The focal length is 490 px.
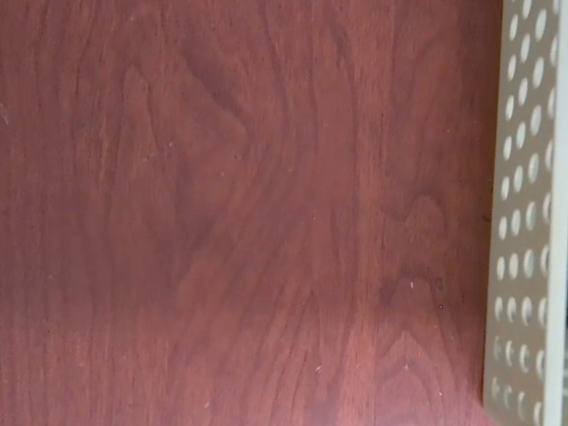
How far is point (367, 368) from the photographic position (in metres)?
0.202

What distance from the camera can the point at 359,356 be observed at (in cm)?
20.3

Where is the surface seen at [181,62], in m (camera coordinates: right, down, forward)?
(-0.038, -0.055, 0.227)

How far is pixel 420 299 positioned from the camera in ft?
0.666

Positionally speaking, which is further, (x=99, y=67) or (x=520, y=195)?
(x=99, y=67)

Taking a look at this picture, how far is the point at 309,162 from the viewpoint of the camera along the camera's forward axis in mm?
216

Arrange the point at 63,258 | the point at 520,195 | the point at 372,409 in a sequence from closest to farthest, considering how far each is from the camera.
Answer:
1. the point at 520,195
2. the point at 372,409
3. the point at 63,258

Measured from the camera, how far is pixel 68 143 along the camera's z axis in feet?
0.742

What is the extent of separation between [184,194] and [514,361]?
0.473 ft

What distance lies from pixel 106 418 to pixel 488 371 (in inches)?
6.09

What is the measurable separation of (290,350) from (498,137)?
12.1 cm

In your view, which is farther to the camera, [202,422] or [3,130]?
[3,130]

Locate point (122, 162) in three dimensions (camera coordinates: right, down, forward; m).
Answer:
(-0.061, -0.017, 0.223)

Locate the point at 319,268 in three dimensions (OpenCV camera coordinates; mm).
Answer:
(16, 23, 209)

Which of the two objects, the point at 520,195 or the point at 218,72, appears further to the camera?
the point at 218,72

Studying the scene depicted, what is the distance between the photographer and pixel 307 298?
8.20 inches

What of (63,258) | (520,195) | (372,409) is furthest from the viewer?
(63,258)

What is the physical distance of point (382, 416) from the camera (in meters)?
0.198

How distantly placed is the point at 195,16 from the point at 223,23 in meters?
0.011

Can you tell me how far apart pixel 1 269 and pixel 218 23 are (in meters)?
0.125

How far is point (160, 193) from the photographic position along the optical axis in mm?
220

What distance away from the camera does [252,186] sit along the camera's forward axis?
0.217m
